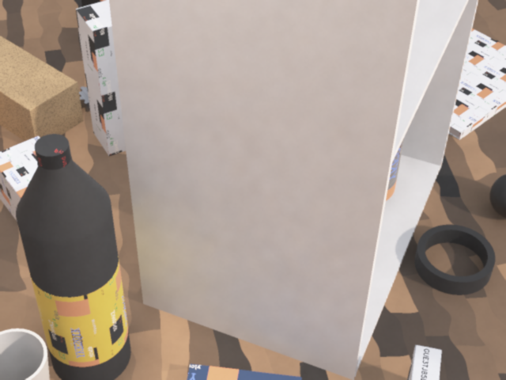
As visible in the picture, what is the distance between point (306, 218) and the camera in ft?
2.72

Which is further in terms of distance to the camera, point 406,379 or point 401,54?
point 406,379

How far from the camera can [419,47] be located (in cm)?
86.6

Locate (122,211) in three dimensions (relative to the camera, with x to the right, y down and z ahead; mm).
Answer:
(-169, 28, 1147)

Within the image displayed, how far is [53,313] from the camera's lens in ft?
2.86

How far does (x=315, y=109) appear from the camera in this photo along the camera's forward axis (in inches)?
29.05

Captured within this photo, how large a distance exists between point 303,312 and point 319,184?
187mm

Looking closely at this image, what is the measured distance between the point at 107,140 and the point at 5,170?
0.16 metres

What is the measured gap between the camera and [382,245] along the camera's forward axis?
1101 millimetres

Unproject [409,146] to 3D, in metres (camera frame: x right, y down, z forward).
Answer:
(0.215, -0.059, 1.208)

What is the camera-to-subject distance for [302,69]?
2.349 ft

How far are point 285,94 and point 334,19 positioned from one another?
0.09m

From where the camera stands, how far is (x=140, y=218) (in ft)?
3.06

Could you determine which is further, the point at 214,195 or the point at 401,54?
the point at 214,195

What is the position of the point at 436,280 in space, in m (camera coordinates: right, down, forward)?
(0.219, 0.108, 1.051)

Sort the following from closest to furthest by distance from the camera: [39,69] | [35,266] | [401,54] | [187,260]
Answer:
1. [401,54]
2. [35,266]
3. [187,260]
4. [39,69]

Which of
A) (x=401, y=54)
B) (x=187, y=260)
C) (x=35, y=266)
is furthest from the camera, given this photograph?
(x=187, y=260)

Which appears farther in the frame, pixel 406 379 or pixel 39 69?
pixel 39 69

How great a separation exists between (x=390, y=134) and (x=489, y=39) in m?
0.77

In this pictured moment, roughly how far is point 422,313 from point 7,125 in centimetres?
63.5

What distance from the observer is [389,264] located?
3.537 feet

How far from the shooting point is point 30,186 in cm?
79.5

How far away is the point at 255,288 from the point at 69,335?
0.20 meters
